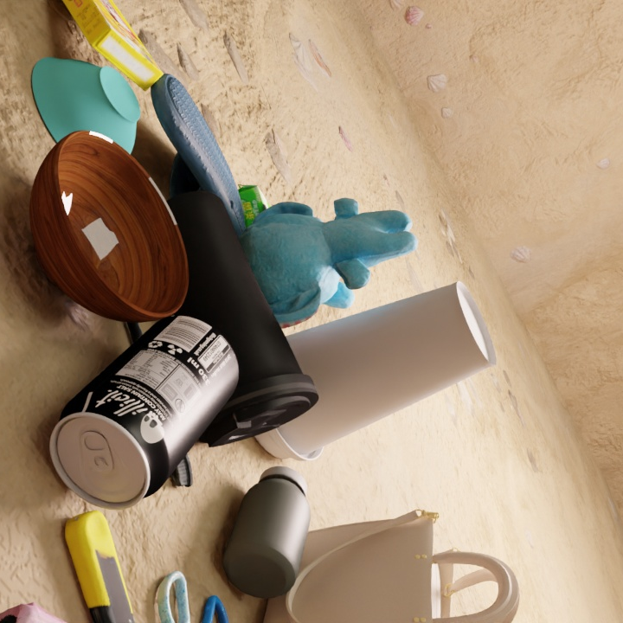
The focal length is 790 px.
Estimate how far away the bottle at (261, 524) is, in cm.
65.2
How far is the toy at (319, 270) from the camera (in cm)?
78.1
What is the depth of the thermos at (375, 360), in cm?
75.1
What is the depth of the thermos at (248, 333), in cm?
69.1
